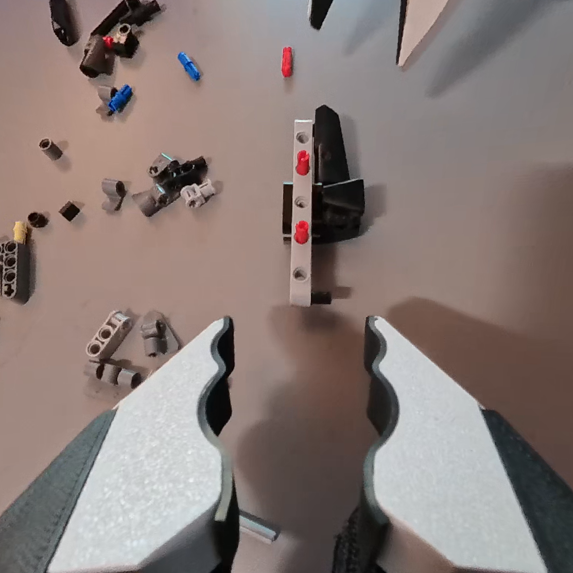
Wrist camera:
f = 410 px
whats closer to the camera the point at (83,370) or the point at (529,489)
The point at (529,489)
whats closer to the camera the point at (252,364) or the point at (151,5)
The point at (252,364)
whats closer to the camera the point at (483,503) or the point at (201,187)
The point at (483,503)
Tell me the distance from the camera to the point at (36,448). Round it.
17 centimeters
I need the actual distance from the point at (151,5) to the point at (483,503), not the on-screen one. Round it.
29 centimeters
